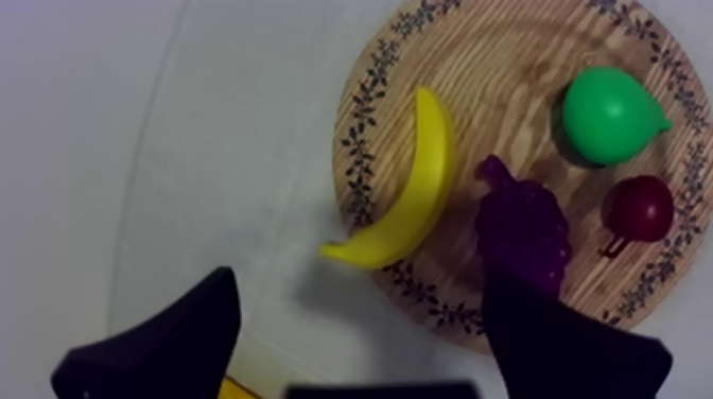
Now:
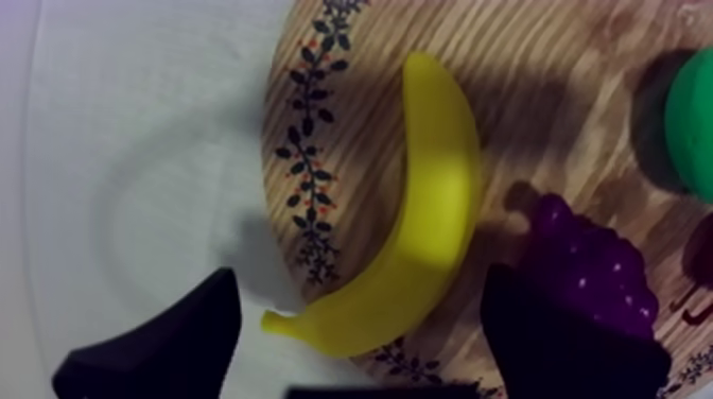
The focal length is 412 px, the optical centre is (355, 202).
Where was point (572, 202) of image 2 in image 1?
[515, 174]
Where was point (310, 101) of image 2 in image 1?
[363, 113]
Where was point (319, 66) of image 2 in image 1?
[369, 94]
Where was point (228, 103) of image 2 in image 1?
[312, 116]
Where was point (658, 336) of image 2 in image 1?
[592, 276]
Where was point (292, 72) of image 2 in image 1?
[354, 97]
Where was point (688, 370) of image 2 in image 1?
[623, 305]
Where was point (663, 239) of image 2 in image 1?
[584, 200]
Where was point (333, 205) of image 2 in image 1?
[373, 174]
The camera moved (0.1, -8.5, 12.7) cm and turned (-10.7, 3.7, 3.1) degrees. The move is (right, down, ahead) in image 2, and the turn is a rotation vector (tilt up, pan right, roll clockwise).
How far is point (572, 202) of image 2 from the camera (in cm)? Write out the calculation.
In image 1: (515, 174)
Lens distortion: too large to triangulate
Depth by eye ≈ 17.6 cm
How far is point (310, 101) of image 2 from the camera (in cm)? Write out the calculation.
In image 1: (363, 113)
Lens distortion: small
Corrected for the turn = (363, 113) rotated by (10.7, -3.7, -3.1) degrees = (329, 28)
Disparity in y = 28 - 101 = -73 px
Pixels from centre = 28 - 202 = -174 px
Depth = (focal length × move down - pixels from centre × move ahead) / disparity = (412 × (-8.5) - (-174) × 12.7) / (-73) = (-3502 - (-2209.8)) / (-73) = -1292.2 / (-73) = 17.7 cm
